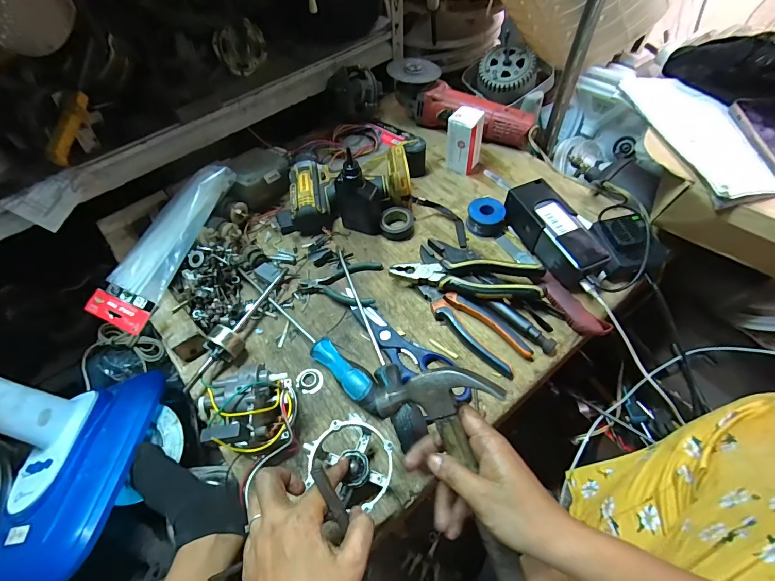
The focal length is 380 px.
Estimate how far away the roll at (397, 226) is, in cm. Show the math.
Edge pixels: (397, 206), (398, 241)
Actual span across the line of sight ≈ 5.4 cm
Apparent span = √((398 - 397)² + (241 - 206)²) = 35 px
Depth = focal length × actual span / apparent span = 380 × 5.4 / 35 = 58.6 cm
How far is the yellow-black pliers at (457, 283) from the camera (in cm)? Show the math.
Edge pixels: (389, 271), (543, 271)
Actual span across the line of sight ≈ 20.4 cm
Apparent span = 543 - 389 = 154 px
Depth = focal length × actual span / apparent span = 380 × 20.4 / 154 = 50.3 cm
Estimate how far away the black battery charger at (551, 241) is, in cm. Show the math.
Edge pixels: (518, 186), (595, 275)
Actual span across the line of sight ≈ 16.3 cm
Apparent span = √((595 - 518)² + (275 - 186)²) = 118 px
Depth = focal length × actual span / apparent span = 380 × 16.3 / 118 = 52.5 cm
